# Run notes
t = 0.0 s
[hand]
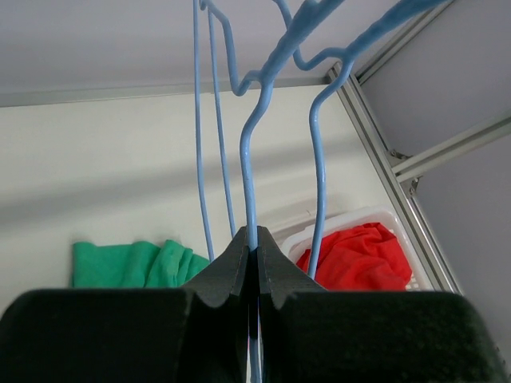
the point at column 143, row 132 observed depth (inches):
21.3
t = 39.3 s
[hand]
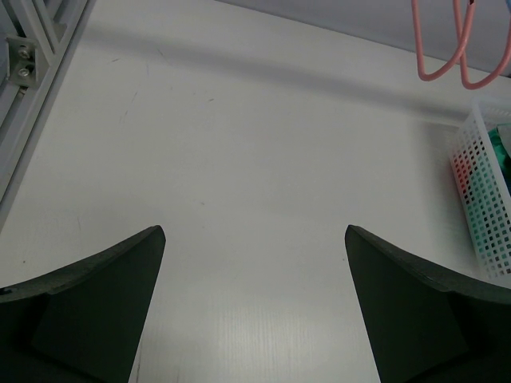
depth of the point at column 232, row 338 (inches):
14.1
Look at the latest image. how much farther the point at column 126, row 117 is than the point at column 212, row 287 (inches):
2.8
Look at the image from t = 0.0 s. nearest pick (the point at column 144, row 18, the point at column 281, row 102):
point at column 144, row 18
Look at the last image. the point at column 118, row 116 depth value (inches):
17.5
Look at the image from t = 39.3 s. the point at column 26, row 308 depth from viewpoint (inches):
2.5
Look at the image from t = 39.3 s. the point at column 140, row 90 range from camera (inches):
18.6
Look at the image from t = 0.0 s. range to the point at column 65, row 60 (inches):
18.3
